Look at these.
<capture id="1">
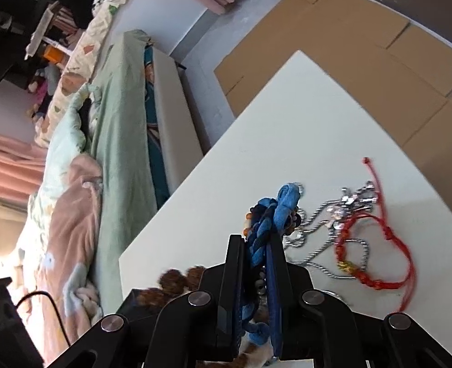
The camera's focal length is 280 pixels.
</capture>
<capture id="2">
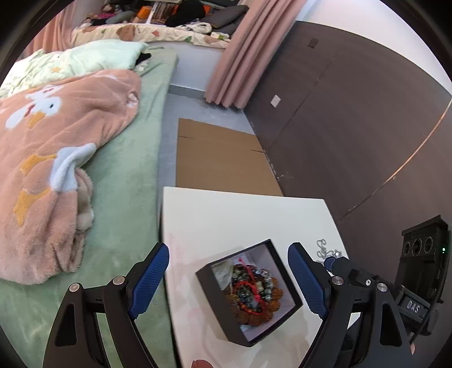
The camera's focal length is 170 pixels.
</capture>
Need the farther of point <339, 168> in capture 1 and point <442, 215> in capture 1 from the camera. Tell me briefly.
Point <339, 168> in capture 1 is farther.

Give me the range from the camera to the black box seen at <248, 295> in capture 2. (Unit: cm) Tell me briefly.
Roughly 20.3 centimetres.

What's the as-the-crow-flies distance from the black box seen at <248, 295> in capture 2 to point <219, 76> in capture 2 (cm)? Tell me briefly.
My estimate is 149.8 centimetres.

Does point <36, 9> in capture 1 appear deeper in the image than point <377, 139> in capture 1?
Yes.

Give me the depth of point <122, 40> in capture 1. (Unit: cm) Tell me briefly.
About 123.0 centimetres.

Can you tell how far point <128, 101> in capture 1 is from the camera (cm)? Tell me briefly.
Roughly 87.9 centimetres.

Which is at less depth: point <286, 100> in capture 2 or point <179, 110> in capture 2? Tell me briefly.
The closer one is point <286, 100> in capture 2.

